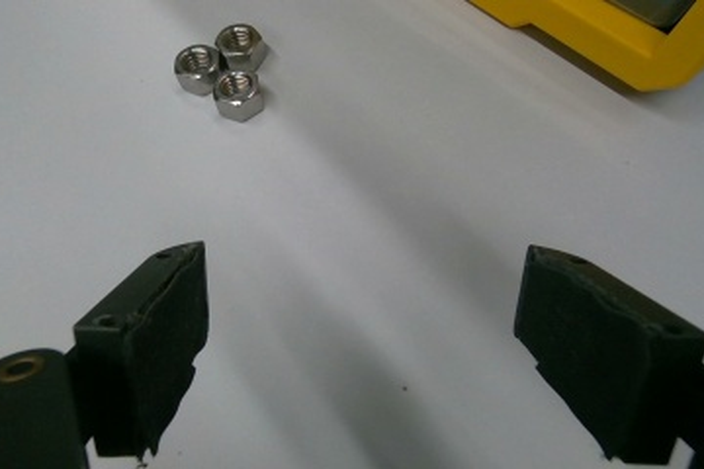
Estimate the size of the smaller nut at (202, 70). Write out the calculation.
True size ~ 2.0 cm
Edges: (175, 70), (218, 70)
Size in pixels = 218 - 175 = 43 px
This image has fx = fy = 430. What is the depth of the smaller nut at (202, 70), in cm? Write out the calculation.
Depth = focal length * true size / size in pixels = 430 * 2.0 / 43 = 20.0 cm
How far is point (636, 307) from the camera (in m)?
0.070
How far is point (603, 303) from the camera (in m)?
0.073
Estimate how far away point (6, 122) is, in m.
0.206
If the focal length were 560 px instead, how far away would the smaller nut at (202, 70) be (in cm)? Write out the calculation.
Depth = focal length * true size / size in pixels = 560 * 2.0 / 43 = 26.0 cm
